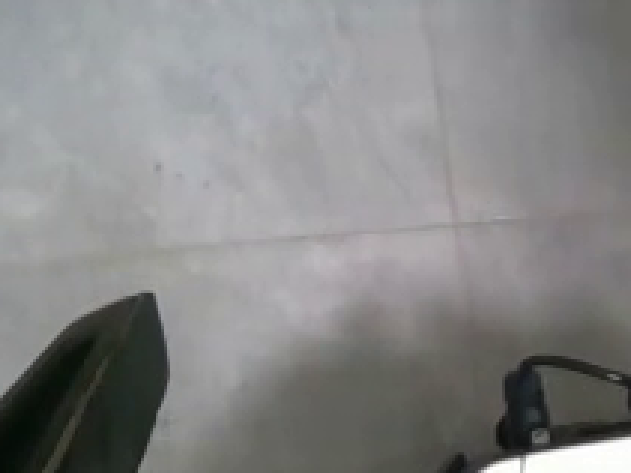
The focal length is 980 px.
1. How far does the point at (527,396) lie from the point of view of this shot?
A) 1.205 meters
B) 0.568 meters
B)
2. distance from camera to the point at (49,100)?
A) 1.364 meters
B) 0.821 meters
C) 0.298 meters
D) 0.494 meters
B)
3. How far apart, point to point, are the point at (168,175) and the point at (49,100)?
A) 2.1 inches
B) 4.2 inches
B)
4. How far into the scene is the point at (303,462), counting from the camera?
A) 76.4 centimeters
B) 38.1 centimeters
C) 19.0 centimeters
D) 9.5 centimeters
A)
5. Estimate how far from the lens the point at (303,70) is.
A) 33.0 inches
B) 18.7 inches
A)
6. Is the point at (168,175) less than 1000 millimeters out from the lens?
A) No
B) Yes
B)
